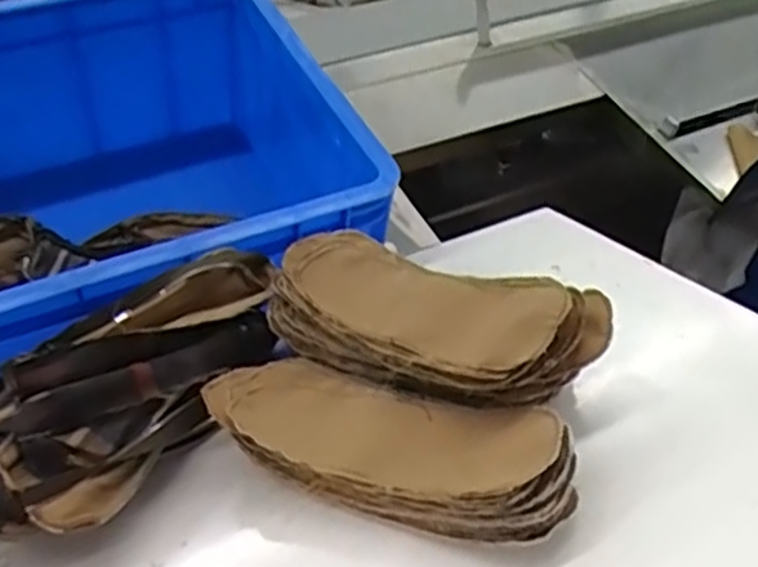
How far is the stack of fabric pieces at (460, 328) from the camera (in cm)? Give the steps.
Opposite edges: (276, 278), (600, 356)
Real size: about 21.4 cm
Size in the image = sqrt((600 - 276)^2 + (356 - 278)^2) = 333 px
Focal length: about 800 px
Distance from the camera = focal length * real size / size in the image = 800 * 21.4 / 333 = 51.4 cm
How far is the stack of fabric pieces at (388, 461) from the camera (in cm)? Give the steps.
Opposite edges: (210, 411), (574, 485)
Real size: about 21.2 cm
Size in the image = sqrt((574 - 210)^2 + (485 - 411)^2) = 371 px
Distance from the camera = focal length * real size / size in the image = 800 * 21.2 / 371 = 45.7 cm
